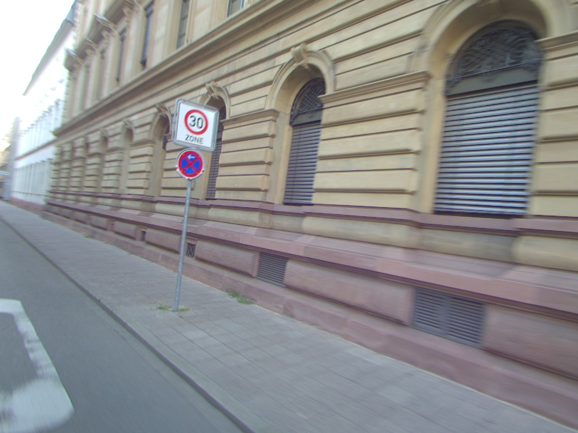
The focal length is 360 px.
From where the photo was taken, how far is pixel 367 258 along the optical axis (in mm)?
4843

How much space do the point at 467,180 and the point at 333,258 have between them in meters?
2.09

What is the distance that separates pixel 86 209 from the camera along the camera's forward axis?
16940mm

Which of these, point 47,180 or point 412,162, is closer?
point 412,162

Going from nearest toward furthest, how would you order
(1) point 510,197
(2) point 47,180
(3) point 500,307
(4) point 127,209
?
1. (3) point 500,307
2. (1) point 510,197
3. (4) point 127,209
4. (2) point 47,180

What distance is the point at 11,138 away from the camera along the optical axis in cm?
6145

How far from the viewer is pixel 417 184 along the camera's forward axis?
4.79 metres

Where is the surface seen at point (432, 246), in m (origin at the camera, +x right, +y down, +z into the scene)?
(1.95, 0.39, 4.74)

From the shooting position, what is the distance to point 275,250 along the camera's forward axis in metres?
6.43

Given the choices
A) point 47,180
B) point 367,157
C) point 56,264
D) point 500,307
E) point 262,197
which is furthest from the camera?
point 47,180

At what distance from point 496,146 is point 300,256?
3228 mm

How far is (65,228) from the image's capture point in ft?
59.3

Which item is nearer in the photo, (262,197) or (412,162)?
(412,162)

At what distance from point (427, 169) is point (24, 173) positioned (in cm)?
4685

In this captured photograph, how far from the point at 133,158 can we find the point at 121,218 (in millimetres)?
2124

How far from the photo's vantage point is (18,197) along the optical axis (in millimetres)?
42331

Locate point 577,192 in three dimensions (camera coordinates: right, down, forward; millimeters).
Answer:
(2830, -226, 3407)

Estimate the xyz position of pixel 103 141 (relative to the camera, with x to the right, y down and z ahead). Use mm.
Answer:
(-8663, -3340, 17061)

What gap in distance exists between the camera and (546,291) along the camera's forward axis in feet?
10.8

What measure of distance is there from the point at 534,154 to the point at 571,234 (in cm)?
108

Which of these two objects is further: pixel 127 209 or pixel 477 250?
pixel 127 209

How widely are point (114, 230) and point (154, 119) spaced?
14.9 ft

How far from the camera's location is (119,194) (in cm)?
1459
